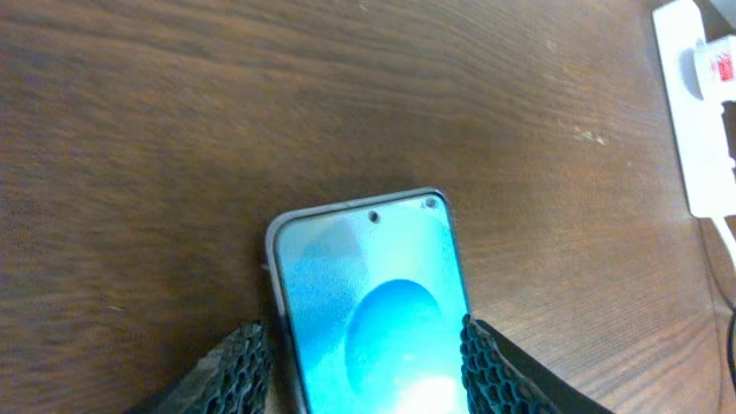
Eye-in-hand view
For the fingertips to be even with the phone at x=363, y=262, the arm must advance 2.1 centimetres.
